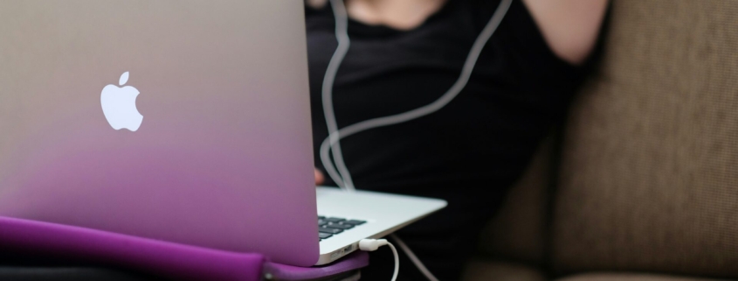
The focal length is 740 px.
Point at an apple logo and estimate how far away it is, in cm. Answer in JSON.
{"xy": [120, 105], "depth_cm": 67.4}
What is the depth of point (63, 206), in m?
0.733
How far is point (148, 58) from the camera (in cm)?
65.8
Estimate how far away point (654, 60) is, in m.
1.000
